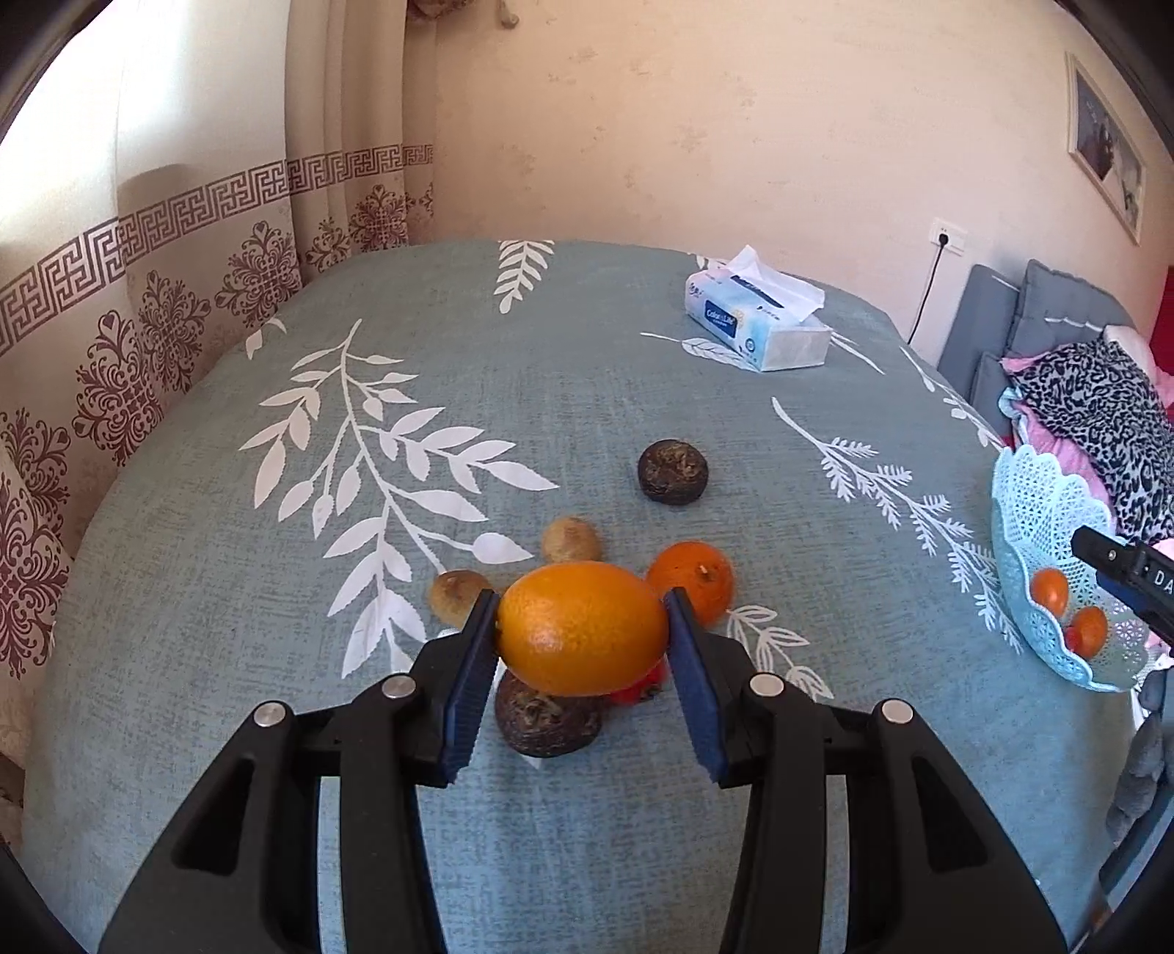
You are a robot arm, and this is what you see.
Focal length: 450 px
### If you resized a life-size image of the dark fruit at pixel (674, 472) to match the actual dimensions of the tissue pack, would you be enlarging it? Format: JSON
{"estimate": "yes"}

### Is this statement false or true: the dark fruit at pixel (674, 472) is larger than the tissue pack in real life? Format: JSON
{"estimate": "false"}

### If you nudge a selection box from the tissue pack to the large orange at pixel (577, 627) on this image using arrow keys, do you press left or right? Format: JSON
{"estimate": "left"}

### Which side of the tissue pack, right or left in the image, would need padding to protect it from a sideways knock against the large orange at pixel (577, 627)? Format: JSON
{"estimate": "left"}

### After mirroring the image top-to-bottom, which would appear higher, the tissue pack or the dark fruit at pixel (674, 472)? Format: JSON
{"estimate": "the dark fruit"}

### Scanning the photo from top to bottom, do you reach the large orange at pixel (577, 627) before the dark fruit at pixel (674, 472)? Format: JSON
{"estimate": "no"}

